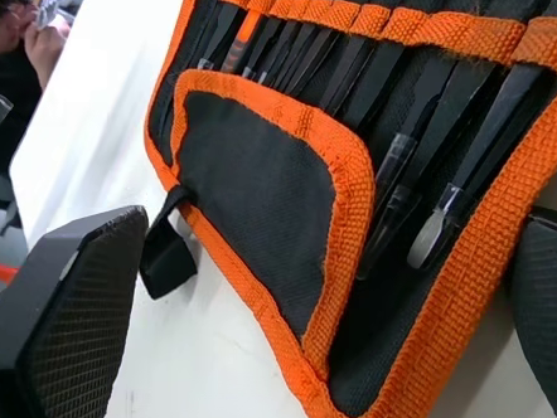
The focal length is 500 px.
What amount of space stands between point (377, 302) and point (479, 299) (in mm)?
22

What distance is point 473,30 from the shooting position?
0.099 meters

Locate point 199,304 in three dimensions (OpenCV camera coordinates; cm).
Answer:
(-3.0, 3.6, 18.9)

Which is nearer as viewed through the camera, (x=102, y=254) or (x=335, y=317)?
(x=102, y=254)

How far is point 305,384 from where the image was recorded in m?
0.108

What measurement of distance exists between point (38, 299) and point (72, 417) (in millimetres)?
18

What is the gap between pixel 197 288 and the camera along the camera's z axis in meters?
0.191

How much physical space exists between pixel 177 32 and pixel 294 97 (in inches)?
5.21

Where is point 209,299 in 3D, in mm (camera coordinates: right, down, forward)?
(-25, 33, 184)

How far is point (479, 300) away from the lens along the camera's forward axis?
0.287 feet

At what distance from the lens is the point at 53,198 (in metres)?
0.430

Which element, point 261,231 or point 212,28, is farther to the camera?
point 212,28

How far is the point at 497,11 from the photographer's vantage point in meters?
0.096

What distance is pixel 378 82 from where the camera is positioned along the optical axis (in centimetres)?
11.9

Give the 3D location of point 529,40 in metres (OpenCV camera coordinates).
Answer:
(0.046, -0.031, 0.088)

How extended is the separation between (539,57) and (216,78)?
11.9cm

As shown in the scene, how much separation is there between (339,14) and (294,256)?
0.233 ft

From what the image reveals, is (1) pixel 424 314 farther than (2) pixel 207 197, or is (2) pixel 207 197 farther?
(2) pixel 207 197

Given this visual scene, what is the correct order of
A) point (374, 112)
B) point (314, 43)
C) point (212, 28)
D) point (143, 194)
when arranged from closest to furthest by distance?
1. point (374, 112)
2. point (314, 43)
3. point (212, 28)
4. point (143, 194)

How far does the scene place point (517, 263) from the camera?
0.086 metres

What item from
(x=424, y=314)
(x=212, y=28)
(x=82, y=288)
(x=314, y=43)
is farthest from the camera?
(x=212, y=28)

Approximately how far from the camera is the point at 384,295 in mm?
102

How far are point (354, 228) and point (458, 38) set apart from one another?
0.148 ft
